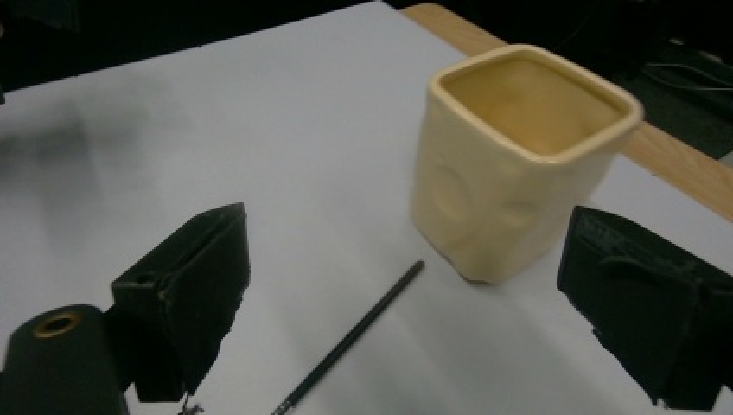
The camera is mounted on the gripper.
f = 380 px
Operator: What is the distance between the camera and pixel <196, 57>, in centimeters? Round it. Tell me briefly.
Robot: 41 cm, roughly.
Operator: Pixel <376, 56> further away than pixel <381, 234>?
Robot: Yes.
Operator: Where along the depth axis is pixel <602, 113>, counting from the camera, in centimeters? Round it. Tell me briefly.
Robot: 19 cm.
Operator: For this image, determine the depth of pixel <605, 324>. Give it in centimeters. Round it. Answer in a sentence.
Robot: The camera is 8 cm from pixel <605, 324>.
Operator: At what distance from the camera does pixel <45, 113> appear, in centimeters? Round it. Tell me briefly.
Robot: Approximately 34 cm.
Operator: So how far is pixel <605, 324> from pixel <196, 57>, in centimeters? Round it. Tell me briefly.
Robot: Best guess: 45 cm.
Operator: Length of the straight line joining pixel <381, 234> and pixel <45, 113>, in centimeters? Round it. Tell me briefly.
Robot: roughly 33 cm
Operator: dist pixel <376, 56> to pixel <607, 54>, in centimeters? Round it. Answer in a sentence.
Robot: That's roughly 140 cm.
